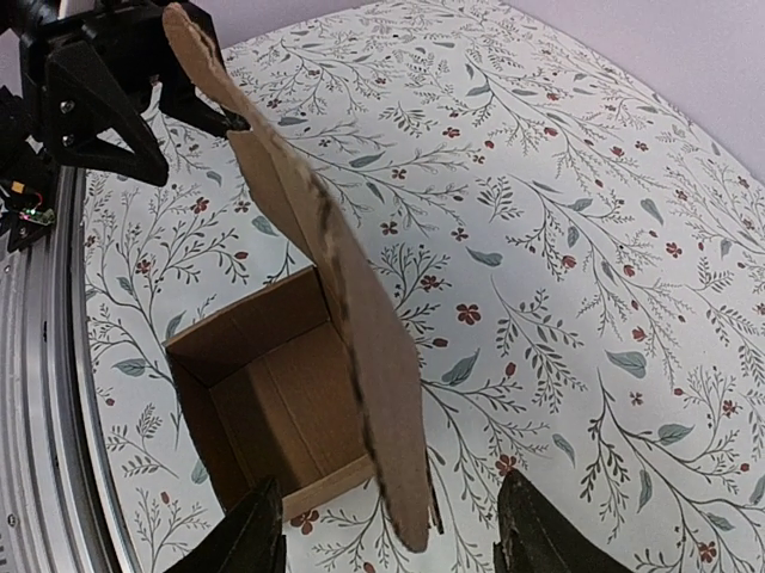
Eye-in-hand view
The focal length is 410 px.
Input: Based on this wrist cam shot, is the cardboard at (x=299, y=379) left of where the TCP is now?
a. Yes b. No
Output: a
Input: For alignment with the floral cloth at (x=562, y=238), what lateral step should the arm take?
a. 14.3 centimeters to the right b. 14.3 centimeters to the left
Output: a
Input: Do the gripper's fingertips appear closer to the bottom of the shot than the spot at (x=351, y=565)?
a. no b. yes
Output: a
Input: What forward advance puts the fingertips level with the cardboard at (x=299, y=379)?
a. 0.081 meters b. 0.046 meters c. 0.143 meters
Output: c
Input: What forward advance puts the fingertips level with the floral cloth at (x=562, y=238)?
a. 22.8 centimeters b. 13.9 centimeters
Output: a
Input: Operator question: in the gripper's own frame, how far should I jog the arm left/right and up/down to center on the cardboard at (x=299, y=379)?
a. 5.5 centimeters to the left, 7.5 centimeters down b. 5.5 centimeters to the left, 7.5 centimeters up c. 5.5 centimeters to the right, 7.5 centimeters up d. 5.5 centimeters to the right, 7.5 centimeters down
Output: a
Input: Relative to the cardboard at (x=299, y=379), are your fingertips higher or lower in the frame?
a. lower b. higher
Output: a
